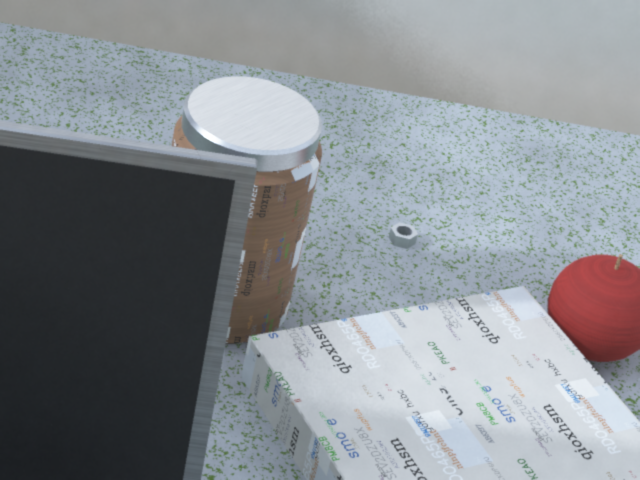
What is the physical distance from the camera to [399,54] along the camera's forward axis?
1383mm

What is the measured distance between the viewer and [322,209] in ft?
3.84

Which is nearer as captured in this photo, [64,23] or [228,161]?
[228,161]

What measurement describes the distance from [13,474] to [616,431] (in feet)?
1.11

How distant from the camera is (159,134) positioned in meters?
1.21

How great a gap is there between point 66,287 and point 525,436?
28.6 centimetres

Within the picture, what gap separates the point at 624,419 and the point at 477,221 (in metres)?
0.23

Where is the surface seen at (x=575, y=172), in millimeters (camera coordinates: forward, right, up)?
(1265, 185, 49)

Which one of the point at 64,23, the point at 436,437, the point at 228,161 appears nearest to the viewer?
the point at 228,161

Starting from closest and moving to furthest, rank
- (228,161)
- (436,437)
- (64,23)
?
(228,161) → (436,437) → (64,23)

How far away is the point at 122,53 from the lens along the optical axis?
1284 mm

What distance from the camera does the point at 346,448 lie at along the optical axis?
939mm

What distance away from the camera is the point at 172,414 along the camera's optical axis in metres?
0.87

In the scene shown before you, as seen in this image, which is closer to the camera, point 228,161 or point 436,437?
point 228,161

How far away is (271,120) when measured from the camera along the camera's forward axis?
0.98 meters

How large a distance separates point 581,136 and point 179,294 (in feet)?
1.80

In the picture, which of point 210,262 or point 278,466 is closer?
point 210,262

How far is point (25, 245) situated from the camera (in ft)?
2.70

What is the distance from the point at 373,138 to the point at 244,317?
27.1 cm

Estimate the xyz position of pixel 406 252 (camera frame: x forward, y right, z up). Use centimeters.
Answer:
(114.9, 5.7, -0.8)

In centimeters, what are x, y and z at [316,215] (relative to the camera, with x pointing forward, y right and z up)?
(116.4, -0.2, 1.6)

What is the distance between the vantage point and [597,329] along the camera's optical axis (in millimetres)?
1054
